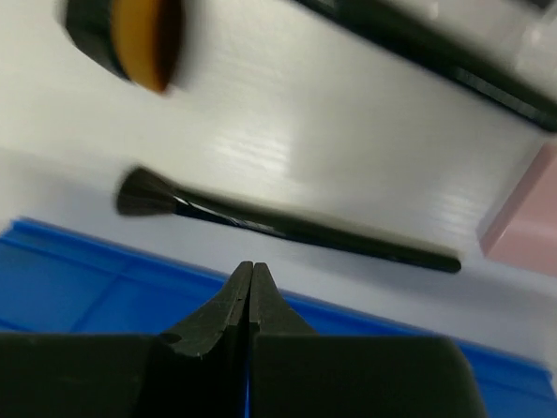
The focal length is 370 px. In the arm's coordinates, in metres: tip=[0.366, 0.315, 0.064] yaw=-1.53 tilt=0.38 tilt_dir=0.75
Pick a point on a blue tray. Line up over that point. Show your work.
Blue tray: pixel (41, 278)
Going straight down, the gripper lands at: (277, 217)
Error right in the picture ~ -0.123 m
Error up in the picture ~ -0.036 m
Picture right, in the arm's axes = (cos(yaw), sin(yaw)) = (cos(-1.53), sin(-1.53)) = (0.041, -0.999)
Picture up, in the arm's axes = (-sin(yaw), cos(yaw)) = (0.999, 0.041)
Move = error right * picture right + error up * picture up = -0.123 * (0.041, -0.999) + (-0.036) * (0.999, 0.041) = (-0.041, 0.121) m
Target = tip + move = (0.366, 0.315) + (-0.041, 0.121) = (0.325, 0.436) m
Length of the move = sqrt((-0.041)**2 + 0.121**2) = 0.128 m
Lined up before moving (within 0.02 m)? 0.128 >= 0.02, so no
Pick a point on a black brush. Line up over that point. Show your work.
Black brush: pixel (145, 194)
Going straight down, the gripper lands at: (277, 217)
Error right in the picture ~ -0.068 m
Error up in the picture ~ 0.007 m
Picture right, in the arm's axes = (cos(yaw), sin(yaw)) = (cos(-1.53), sin(-1.53)) = (0.041, -0.999)
Picture up, in the arm's axes = (-sin(yaw), cos(yaw)) = (0.999, 0.041)
Move = error right * picture right + error up * picture up = -0.068 * (0.041, -0.999) + 0.007 * (0.999, 0.041) = (0.004, 0.068) m
Target = tip + move = (0.366, 0.315) + (0.004, 0.068) = (0.370, 0.383) m
Length of the move = sqrt(0.004**2 + 0.068**2) = 0.068 m
Lined up before moving (within 0.02 m)? 0.068 >= 0.02, so no
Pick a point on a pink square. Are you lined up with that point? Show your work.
Pink square: pixel (520, 239)
Going straight down, the gripper lands at: (277, 217)
Error right in the picture ~ 0.106 m
Error up in the picture ~ 0.007 m, ignoring height (the point only appears below the landing spot because of the viewpoint)
Picture right, in the arm's axes = (cos(yaw), sin(yaw)) = (cos(-1.53), sin(-1.53)) = (0.041, -0.999)
Picture up, in the arm's axes = (-sin(yaw), cos(yaw)) = (0.999, 0.041)
Move = error right * picture right + error up * picture up = 0.106 * (0.041, -0.999) + 0.007 * (0.999, 0.041) = (0.011, -0.106) m
Target = tip + move = (0.366, 0.315) + (0.011, -0.106) = (0.377, 0.209) m
Length of the move = sqrt(0.011**2 + (-0.106)**2) = 0.107 m
Lined up (within 0.02 m)? 0.107 >= 0.02, so no
